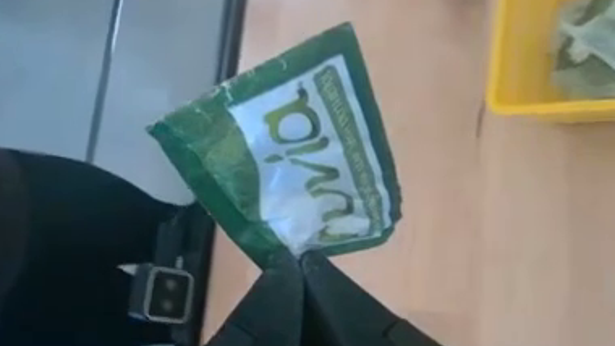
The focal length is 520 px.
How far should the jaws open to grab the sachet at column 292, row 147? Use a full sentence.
The real width of the sachet at column 292, row 147 is roughly 3.7 cm.
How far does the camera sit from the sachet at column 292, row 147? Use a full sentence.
The distance from the camera to the sachet at column 292, row 147 is 9.8 cm.
